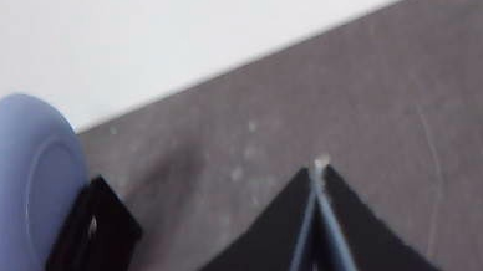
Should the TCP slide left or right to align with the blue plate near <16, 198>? left
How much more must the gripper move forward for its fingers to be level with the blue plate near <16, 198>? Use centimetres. 23.2 centimetres
